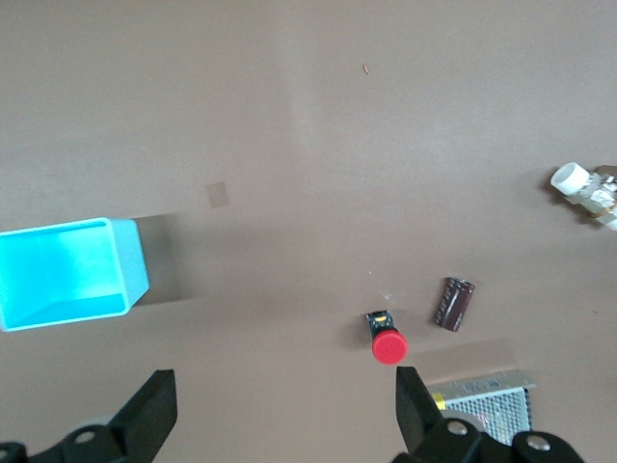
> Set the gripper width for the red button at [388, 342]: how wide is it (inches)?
1.5 in.
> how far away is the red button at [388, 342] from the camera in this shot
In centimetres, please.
40.6 cm.
